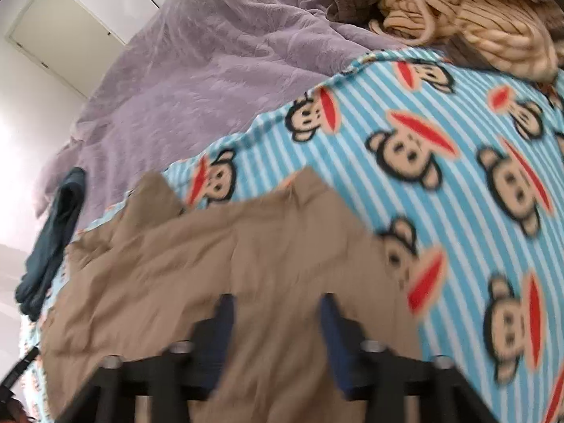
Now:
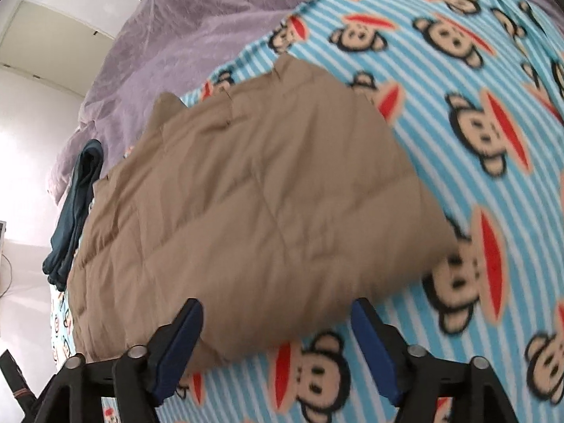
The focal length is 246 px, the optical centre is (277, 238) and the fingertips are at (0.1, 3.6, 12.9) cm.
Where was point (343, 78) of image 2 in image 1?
[376, 218]
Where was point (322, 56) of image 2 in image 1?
[353, 168]
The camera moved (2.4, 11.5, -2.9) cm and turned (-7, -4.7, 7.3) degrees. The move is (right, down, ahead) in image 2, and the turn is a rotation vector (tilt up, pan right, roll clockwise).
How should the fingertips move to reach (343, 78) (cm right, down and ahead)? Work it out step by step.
In image 1: (376, 218)
Lens distortion: too large to triangulate
Depth ≈ 20.3 cm
Right of the camera ≈ 6.7 cm
Down from the camera ≈ -16.1 cm
Offset = (right, down, depth) − fingertips = (6.7, -16.1, 20.3) − (0.1, 3.6, 12.9) = (6.6, -19.7, 7.4) cm
Between the fingers? no
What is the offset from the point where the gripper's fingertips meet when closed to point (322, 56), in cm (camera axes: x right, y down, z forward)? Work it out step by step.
In image 1: (353, 168)
Lens distortion: too large to triangulate
Depth ≈ 22.3 cm
Right of the camera ≈ 5.2 cm
Down from the camera ≈ -21.0 cm
Offset = (right, down, depth) − fingertips = (5.2, -21.0, 22.3) − (0.1, 3.6, 12.9) = (5.1, -24.6, 9.4) cm
Between the fingers? no
